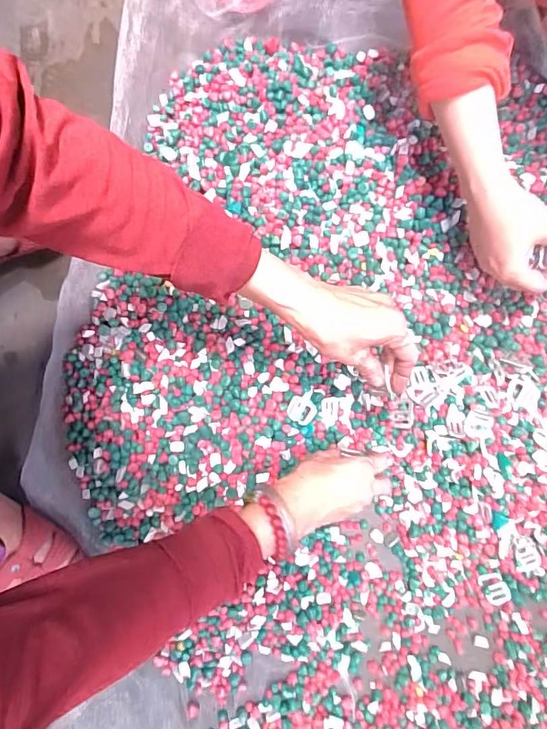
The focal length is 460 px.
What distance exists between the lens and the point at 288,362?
482mm

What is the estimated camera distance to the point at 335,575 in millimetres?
491

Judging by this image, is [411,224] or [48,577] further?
[411,224]

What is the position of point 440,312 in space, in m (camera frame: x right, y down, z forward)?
(0.189, -0.059, 0.517)

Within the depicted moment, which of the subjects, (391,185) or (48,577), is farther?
(391,185)

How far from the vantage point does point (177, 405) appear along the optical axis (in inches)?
19.24

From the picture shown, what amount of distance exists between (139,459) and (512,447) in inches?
15.50

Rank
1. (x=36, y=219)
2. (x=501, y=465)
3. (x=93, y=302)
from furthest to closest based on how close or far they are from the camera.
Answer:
(x=93, y=302)
(x=501, y=465)
(x=36, y=219)

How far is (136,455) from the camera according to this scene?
0.491 metres

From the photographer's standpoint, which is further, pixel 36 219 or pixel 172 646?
pixel 172 646

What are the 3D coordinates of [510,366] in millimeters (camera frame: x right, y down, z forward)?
(269, 2, 519)

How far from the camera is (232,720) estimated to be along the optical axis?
1.546 feet

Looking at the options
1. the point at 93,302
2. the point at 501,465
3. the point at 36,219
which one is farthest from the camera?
the point at 93,302

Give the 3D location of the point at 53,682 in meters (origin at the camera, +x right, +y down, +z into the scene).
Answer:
(-0.120, 0.173, 0.252)

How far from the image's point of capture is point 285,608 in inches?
18.83

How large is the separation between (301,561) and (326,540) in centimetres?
3.4

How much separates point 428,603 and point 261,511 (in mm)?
254

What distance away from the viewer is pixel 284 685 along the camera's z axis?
1.545 ft

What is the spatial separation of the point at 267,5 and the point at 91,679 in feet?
2.145

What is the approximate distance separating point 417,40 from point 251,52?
0.809 feet

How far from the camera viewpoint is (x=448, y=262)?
50.0cm

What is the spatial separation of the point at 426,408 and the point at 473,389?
5.9 cm

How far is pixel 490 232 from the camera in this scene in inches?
16.01
